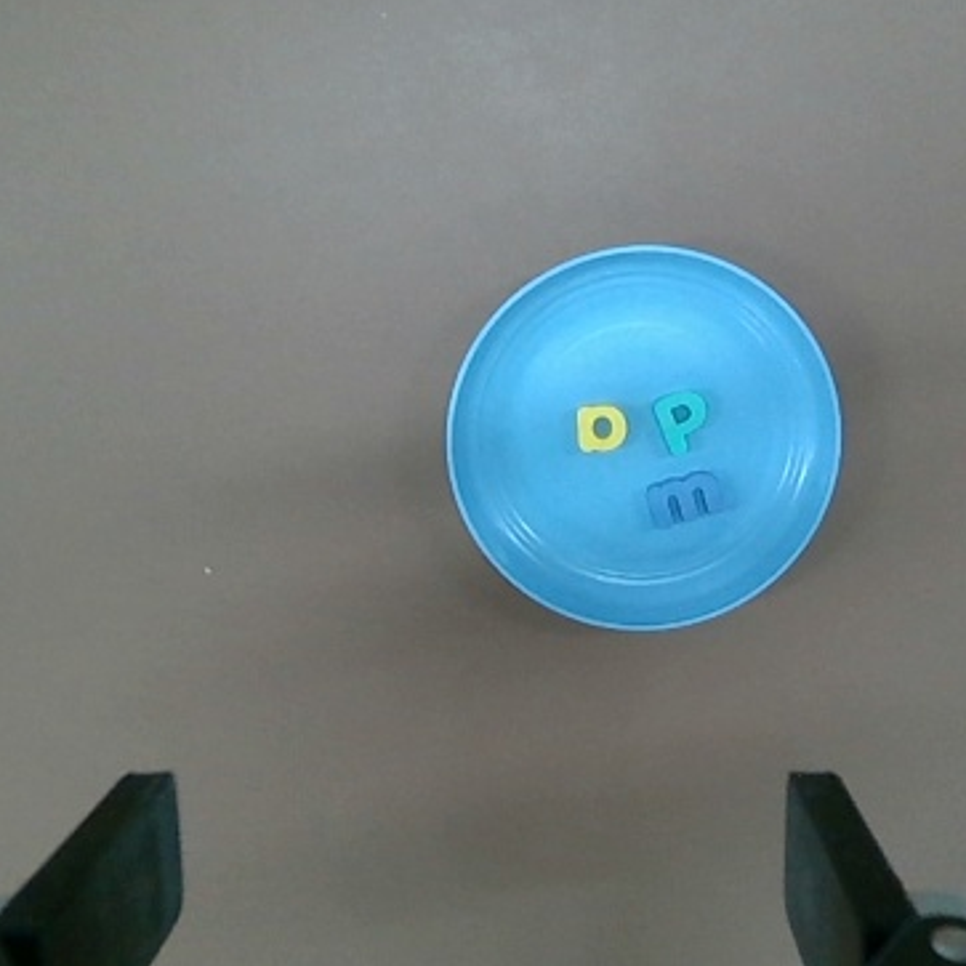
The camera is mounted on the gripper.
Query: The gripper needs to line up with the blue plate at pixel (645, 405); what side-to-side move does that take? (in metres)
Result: right by 0.058
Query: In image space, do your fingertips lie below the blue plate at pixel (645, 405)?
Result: yes
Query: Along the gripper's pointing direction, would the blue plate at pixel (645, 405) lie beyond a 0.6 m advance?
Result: no
